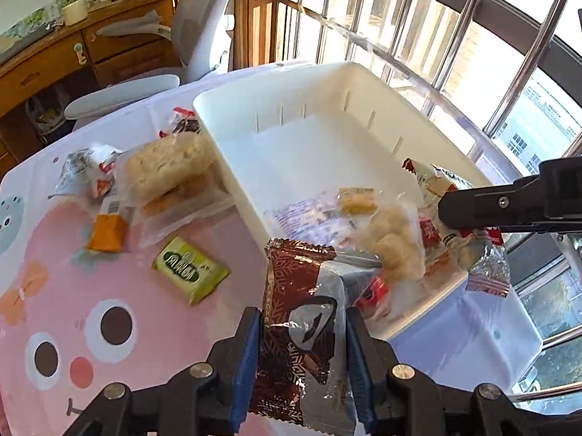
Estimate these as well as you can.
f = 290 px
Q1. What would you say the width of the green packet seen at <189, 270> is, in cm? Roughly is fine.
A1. 4 cm

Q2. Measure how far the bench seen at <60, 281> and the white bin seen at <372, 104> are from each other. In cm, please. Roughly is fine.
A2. 48 cm

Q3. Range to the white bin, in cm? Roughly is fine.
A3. 38 cm

